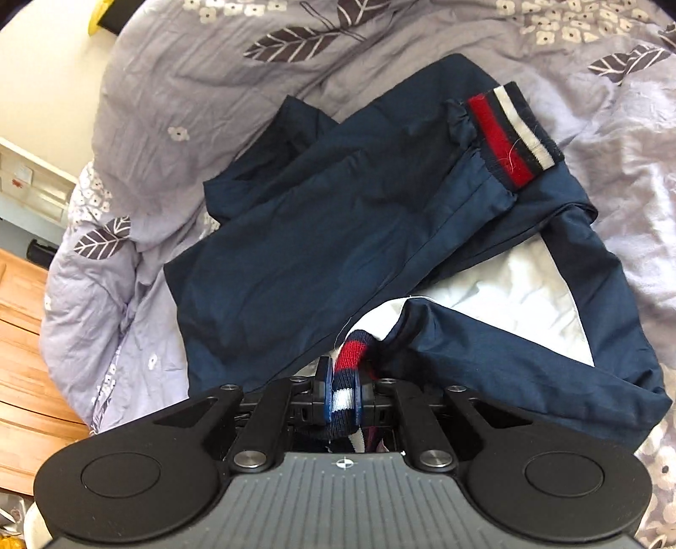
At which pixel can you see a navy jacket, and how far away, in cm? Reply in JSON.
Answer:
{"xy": [317, 237], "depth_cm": 28.7}

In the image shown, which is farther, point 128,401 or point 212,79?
point 128,401

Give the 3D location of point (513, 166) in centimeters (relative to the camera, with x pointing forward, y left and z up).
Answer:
(16.8, -10.6, 8.0)

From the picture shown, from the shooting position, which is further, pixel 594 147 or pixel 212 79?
pixel 212 79

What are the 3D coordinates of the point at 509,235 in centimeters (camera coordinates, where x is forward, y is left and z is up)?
(16.6, -9.6, 3.4)

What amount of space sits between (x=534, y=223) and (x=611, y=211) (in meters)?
0.056

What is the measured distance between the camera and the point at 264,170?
36.8 centimetres

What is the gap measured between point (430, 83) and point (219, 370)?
0.369 m

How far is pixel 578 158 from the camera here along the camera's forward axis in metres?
0.155

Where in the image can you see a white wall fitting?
(29, 185)

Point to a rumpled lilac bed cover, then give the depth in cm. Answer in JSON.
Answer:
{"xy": [211, 105], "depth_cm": 33.1}

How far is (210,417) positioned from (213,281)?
0.307 metres

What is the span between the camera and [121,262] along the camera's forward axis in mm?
485

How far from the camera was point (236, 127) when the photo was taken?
37.1 centimetres

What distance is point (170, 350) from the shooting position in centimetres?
45.1

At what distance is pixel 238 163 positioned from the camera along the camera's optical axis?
1.219 feet

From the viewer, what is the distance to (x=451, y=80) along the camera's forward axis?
22.7 cm

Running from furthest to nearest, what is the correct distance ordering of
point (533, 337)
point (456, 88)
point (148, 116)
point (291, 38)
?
point (148, 116)
point (291, 38)
point (456, 88)
point (533, 337)

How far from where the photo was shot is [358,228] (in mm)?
260

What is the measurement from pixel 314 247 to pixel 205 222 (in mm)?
292
